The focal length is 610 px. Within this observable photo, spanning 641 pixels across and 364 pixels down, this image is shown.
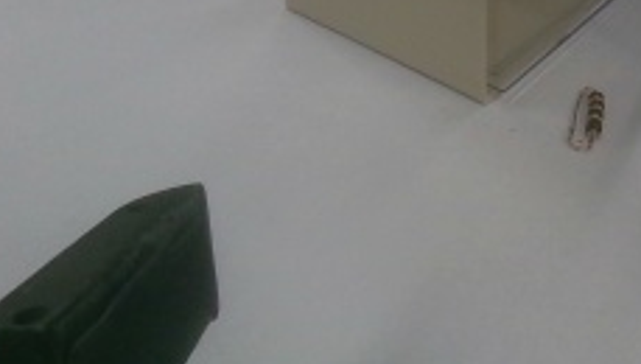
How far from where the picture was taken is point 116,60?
28.7 centimetres

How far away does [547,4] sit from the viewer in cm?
35.4

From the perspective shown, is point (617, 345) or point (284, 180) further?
point (284, 180)

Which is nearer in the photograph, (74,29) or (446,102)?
(446,102)

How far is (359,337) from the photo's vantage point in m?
0.18

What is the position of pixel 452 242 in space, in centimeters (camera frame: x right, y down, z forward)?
(4.7, 2.1, 21.3)

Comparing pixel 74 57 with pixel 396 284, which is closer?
pixel 396 284

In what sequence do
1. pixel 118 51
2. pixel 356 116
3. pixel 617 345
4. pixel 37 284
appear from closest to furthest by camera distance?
pixel 37 284
pixel 617 345
pixel 356 116
pixel 118 51

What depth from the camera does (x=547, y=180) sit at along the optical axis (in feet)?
0.79

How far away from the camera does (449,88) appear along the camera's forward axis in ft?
0.94

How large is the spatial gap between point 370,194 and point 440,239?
0.03 metres

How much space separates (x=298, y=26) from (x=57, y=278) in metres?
0.27

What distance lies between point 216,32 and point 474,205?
0.16 m

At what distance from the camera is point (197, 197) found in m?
0.09

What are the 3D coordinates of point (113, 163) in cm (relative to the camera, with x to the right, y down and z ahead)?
(-7.4, -0.7, 23.6)

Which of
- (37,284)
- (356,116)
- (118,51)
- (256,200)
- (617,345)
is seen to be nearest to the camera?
(37,284)

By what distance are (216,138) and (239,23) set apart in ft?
0.31

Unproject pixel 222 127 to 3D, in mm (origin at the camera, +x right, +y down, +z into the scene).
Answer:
(-38, -22, 255)

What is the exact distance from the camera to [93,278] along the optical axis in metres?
0.07

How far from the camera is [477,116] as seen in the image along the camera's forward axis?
10.68 inches

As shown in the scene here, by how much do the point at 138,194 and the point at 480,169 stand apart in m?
0.13

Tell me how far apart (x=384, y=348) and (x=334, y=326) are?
0.02 meters

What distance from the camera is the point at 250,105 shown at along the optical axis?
0.879 feet
